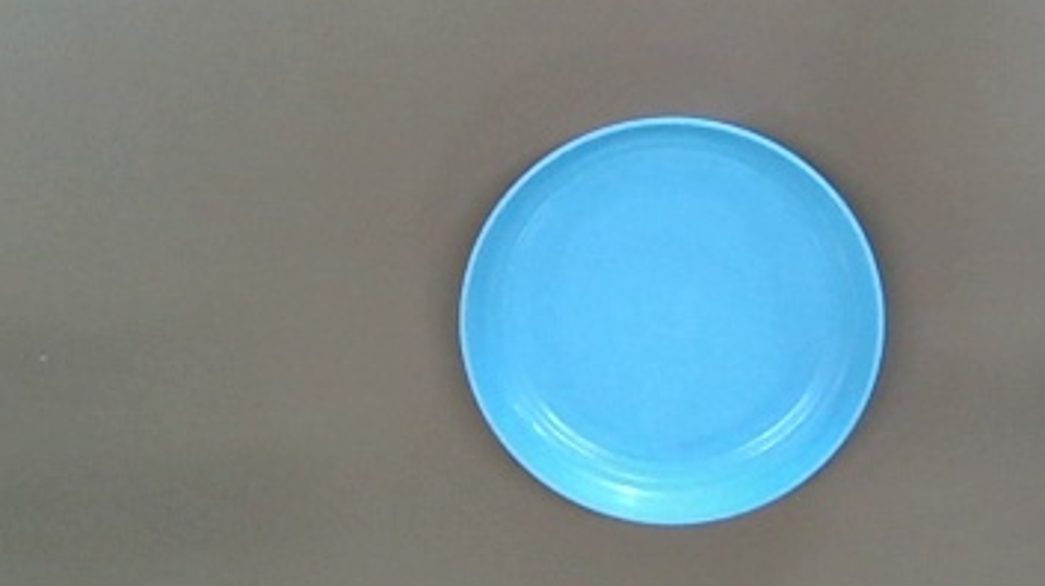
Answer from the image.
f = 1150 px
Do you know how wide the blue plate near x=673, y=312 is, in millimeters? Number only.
200
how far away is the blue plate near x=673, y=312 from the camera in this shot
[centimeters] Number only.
55.6
